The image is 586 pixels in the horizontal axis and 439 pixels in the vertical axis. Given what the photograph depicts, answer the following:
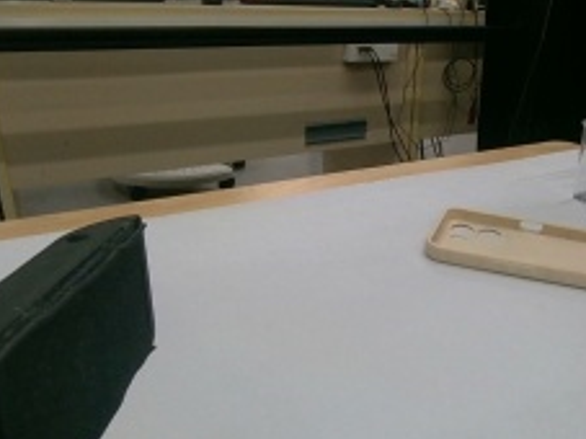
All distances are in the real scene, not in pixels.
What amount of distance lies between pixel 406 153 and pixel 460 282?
1530mm

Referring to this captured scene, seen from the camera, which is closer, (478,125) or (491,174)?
(491,174)

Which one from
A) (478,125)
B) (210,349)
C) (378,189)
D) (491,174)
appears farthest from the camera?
(478,125)

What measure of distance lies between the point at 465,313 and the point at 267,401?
13.2 centimetres

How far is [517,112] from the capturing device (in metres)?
1.538

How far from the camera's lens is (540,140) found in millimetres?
1555

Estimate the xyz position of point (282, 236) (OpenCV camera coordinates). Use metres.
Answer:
(-0.006, 0.012, 0.427)

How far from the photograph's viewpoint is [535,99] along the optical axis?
1.505 m

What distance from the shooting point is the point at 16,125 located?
4.507 ft

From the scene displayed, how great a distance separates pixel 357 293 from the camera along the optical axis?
1.131ft

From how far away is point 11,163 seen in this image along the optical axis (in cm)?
140.6

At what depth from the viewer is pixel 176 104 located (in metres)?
1.501

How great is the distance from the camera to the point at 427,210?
0.474 metres

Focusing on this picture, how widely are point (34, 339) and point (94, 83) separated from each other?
1453 mm

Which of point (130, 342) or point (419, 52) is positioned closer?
point (130, 342)

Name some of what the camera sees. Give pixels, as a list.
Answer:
- case (553,254)

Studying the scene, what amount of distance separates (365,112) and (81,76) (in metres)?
0.807

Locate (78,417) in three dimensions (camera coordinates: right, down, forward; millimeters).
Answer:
(-27, 25, 74)
